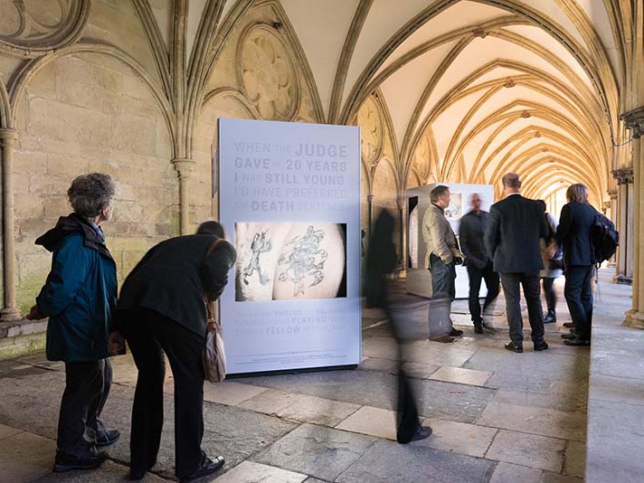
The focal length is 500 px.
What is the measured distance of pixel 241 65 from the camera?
30.3 feet

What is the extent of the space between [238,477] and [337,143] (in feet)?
9.33

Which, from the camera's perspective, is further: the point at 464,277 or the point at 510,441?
the point at 464,277

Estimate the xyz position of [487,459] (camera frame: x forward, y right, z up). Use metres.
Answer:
(2.57, 0.86, -1.14)

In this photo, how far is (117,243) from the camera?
6.94 m

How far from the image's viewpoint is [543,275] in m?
6.28

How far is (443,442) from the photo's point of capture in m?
2.82

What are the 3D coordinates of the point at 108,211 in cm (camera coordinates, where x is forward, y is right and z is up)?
(265, -112, 16)

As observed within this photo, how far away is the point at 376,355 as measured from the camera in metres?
5.05

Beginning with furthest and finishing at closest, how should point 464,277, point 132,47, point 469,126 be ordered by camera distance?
point 469,126 > point 464,277 > point 132,47

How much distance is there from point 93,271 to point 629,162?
454 inches

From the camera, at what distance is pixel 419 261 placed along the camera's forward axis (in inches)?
299

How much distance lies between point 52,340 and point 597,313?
5804 mm

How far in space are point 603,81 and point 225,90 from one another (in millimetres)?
7174

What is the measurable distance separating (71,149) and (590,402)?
614 centimetres

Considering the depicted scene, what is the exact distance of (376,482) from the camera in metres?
2.36

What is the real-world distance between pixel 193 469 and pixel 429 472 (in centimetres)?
114

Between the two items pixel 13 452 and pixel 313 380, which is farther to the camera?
pixel 313 380

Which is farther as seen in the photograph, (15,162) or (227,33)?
(227,33)

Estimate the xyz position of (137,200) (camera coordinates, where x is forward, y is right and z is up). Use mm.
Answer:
(7278, -2668, 597)

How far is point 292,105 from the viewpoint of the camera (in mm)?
10864

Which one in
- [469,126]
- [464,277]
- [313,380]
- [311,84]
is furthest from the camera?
[469,126]

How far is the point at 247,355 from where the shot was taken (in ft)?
13.7
